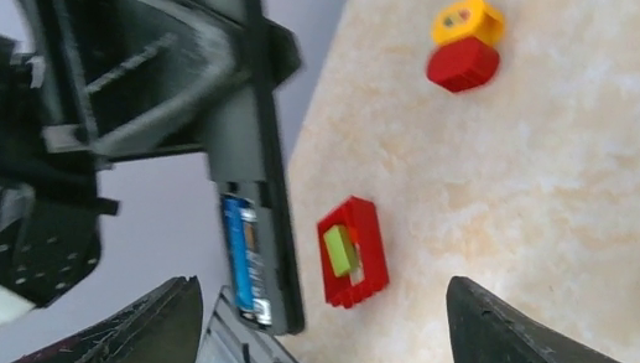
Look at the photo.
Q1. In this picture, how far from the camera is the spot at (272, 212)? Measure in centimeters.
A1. About 17.6 cm

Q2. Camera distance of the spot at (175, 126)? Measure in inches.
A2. About 7.6 in

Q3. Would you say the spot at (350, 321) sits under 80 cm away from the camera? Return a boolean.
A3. True

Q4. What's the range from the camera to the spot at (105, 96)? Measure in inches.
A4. About 8.0 in

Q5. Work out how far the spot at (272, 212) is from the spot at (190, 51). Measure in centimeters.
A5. About 5.7 cm

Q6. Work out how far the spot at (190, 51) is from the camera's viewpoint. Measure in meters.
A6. About 0.171 m

